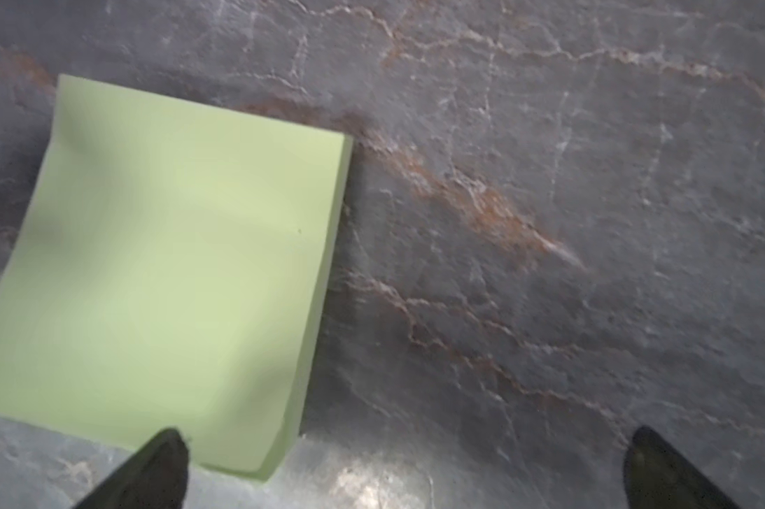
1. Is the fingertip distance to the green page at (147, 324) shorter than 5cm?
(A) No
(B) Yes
A
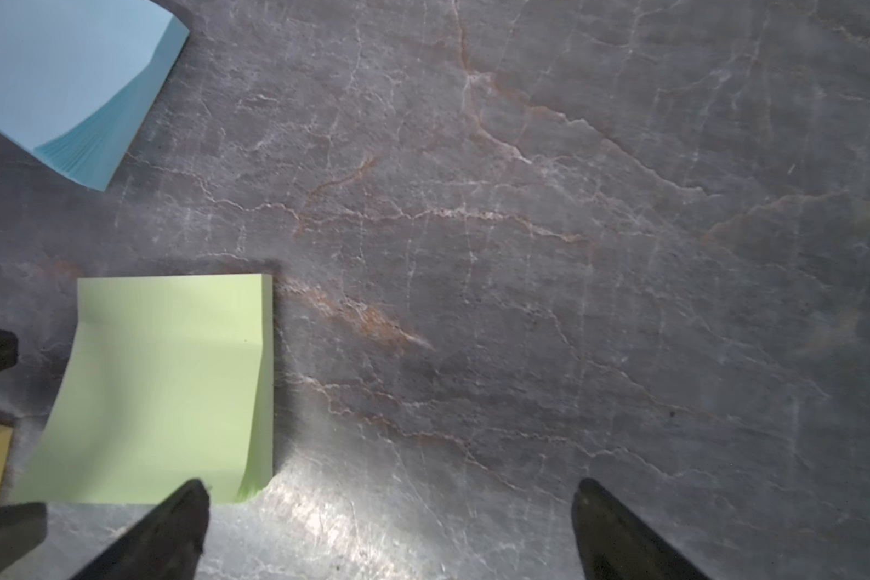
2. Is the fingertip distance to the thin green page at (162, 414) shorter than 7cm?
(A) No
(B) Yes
A
